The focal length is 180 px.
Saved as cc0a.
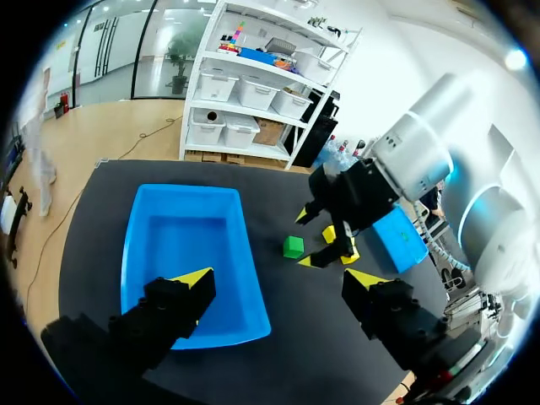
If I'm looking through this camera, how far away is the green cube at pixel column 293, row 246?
0.316 m
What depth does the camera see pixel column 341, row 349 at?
0.229 m
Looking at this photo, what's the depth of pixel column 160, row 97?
1.905 m
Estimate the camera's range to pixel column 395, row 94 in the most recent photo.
1.784 m
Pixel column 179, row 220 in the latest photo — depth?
0.282 m
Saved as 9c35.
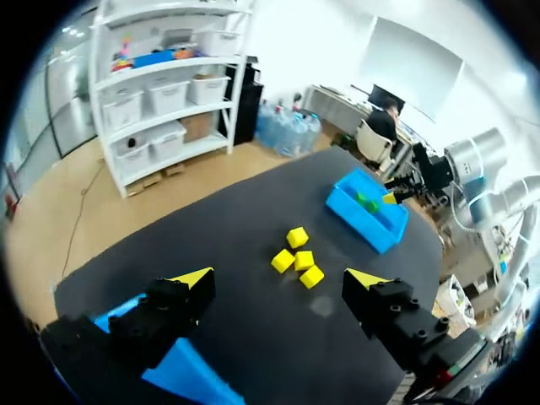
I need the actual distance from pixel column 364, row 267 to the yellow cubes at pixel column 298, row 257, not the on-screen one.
0.188 m
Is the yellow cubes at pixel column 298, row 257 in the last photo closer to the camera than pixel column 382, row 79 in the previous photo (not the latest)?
yes
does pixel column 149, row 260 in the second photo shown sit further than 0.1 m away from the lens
yes
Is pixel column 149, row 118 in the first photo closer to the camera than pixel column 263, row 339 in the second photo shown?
no
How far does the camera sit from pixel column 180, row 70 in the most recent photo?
1.050 m
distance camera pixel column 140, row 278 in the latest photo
0.237 m
